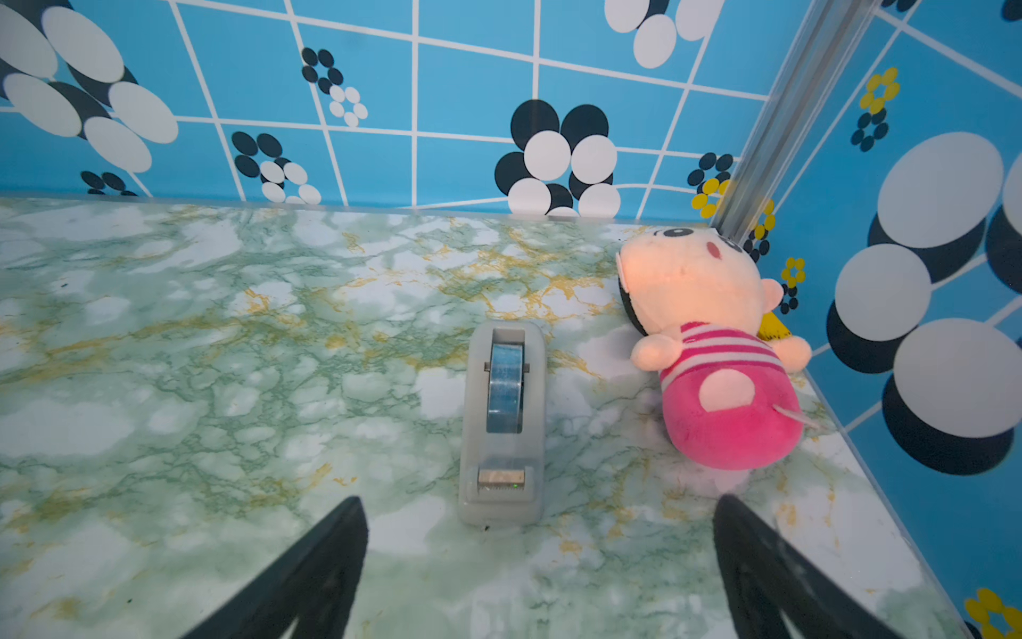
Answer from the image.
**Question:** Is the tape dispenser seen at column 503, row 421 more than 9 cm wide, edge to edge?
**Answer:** No

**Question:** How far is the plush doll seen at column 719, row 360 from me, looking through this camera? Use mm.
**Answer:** Approximately 225 mm

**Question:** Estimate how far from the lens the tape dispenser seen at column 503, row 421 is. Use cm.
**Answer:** Approximately 21.9 cm

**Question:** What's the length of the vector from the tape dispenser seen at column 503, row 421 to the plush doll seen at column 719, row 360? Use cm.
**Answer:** Approximately 13.9 cm

